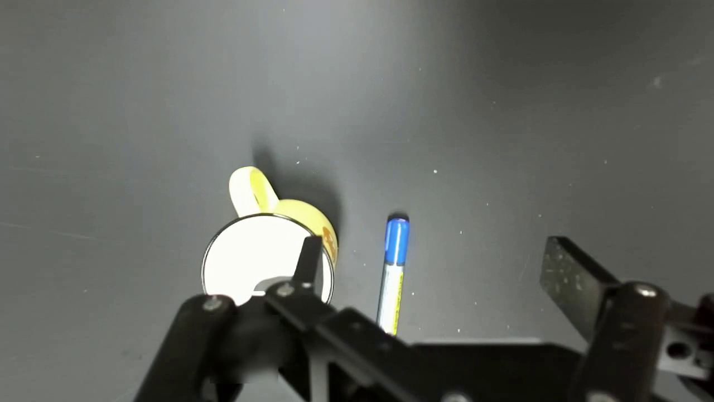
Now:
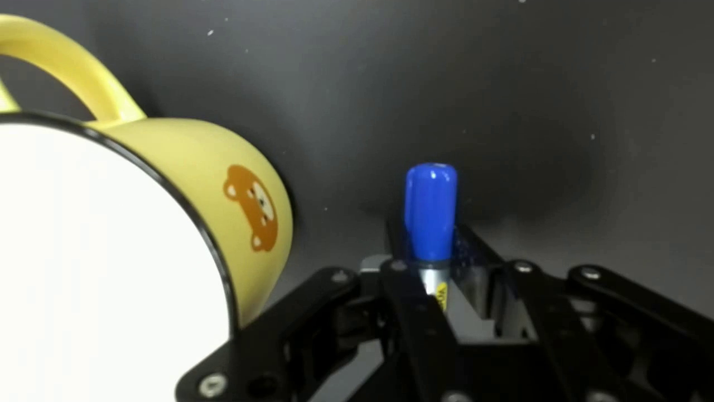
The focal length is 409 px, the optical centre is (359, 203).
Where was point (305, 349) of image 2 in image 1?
on the gripper
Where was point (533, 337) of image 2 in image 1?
on the gripper
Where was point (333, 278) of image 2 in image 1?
on the gripper
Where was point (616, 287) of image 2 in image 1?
on the gripper
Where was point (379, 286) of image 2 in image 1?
on the gripper
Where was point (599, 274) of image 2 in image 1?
on the gripper
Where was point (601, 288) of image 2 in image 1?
on the gripper
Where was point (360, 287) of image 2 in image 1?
on the gripper
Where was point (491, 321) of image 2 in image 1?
on the gripper
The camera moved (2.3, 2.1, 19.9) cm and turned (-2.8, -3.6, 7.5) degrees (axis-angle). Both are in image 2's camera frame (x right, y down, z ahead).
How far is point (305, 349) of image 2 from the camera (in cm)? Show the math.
Same point in image 1: it moves with the camera, so can't triangulate
Depth ≈ 10.1 cm
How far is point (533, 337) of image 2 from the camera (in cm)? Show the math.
Same point in image 1: it moves with the camera, so can't triangulate
Depth ≈ 9.2 cm
